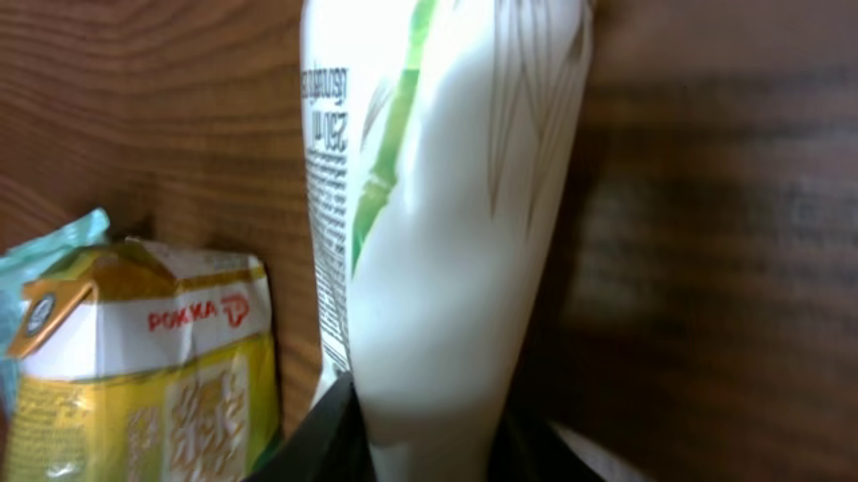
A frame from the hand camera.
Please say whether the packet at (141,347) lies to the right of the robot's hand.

No

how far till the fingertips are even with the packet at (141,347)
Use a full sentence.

Ignoring sideways offset, the packet at (141,347) is ahead of the fingertips along the gripper's pointing direction by 0.010 m.

